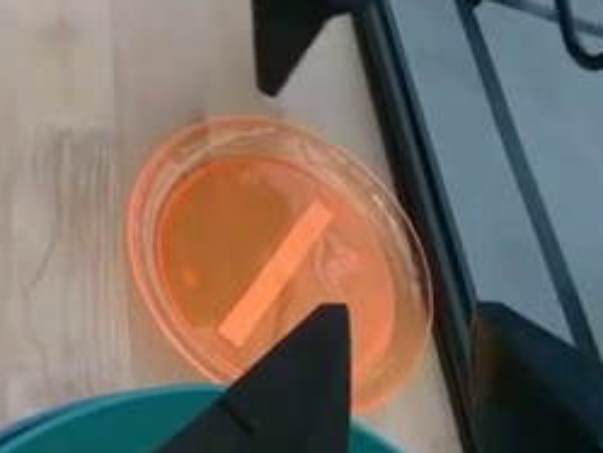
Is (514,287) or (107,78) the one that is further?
(514,287)

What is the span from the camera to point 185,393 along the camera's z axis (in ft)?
0.916

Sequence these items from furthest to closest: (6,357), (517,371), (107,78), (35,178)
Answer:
(107,78), (35,178), (6,357), (517,371)

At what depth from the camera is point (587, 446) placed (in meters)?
0.068

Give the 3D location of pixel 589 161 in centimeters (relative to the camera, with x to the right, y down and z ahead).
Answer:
(80.7, -18.4, 216.1)

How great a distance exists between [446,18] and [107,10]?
191.7cm

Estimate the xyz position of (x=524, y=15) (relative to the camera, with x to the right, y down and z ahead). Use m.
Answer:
(0.704, -0.665, 2.427)

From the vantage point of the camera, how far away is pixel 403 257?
0.412 metres

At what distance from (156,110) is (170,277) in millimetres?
93

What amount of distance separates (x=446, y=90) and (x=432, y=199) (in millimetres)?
1639

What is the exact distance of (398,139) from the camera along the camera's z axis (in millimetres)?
451

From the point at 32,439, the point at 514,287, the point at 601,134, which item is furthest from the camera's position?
the point at 601,134

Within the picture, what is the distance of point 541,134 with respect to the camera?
2.112 meters

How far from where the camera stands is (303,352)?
0.088 meters

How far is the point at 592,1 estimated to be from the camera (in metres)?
2.693

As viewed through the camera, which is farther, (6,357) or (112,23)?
(112,23)

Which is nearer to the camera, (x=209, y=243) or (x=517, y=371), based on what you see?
(x=517, y=371)

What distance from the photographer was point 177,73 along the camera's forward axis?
0.413 meters

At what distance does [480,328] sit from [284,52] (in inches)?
11.64

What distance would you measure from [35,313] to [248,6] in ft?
0.783

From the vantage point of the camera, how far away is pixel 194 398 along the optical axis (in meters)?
0.281

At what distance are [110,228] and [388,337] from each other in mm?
142

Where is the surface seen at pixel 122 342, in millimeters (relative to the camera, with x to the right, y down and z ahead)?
(-72, 47, 323)
